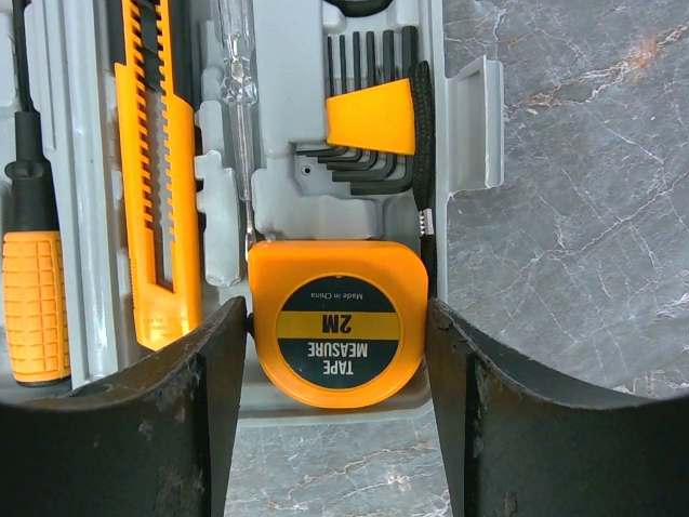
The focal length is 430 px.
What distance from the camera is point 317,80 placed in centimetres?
14.8

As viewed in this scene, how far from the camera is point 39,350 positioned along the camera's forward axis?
14.4 centimetres

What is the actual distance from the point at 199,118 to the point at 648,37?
18.4cm

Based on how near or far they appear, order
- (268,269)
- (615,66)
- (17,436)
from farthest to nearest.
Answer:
(615,66) → (268,269) → (17,436)

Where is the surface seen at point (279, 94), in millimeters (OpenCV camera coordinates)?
(-23, -57, 148)

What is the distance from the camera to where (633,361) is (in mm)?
182

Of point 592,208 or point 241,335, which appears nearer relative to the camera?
point 241,335

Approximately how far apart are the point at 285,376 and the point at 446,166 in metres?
0.089

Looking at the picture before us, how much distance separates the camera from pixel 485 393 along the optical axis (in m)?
0.088

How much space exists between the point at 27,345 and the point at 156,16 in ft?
0.394

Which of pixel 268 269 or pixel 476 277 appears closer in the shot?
pixel 268 269

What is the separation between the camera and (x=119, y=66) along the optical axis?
139 mm

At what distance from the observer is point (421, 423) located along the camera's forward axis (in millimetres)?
179

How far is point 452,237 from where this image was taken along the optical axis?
17.5cm

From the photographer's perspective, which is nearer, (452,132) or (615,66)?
(452,132)

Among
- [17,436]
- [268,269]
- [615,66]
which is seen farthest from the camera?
[615,66]

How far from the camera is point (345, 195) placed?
0.156 m

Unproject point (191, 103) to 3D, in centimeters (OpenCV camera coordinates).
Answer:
(-5.3, -5.4, 14.8)

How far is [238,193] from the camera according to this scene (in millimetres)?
152

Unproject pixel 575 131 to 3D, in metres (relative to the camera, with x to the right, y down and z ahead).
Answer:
(0.096, -0.053, 0.175)

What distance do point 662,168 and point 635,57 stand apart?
4.7 cm

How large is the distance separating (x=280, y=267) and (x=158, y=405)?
0.065 m

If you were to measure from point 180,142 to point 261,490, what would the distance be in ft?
0.469
